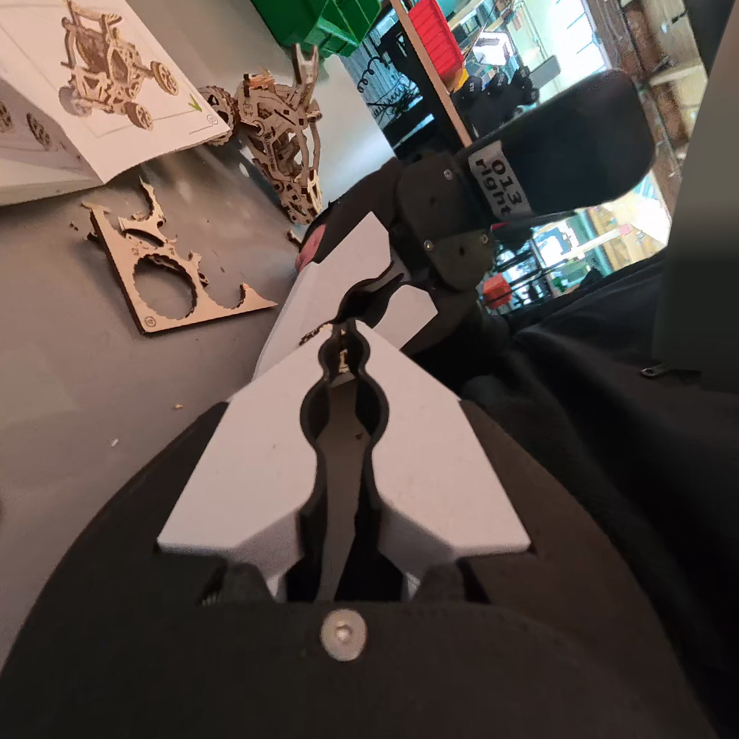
distance from camera to the spot at 51,310? Say it as you would aloud.
thirteen centimetres
Which one's nearer, the spot at 623,59 or the spot at 60,67?
the spot at 60,67
Please determine how far apart the spot at 60,67 and the spot at 524,18 are. Say it as you would aloud.
six hundred seventy-six centimetres
I need the actual distance from the spot at 50,633 to the spot at 51,310, not the on-screen one. Say it as you would aloud.
thirteen centimetres
Distance from camera: which is greater, the spot at 524,18 or the spot at 57,243?
the spot at 524,18
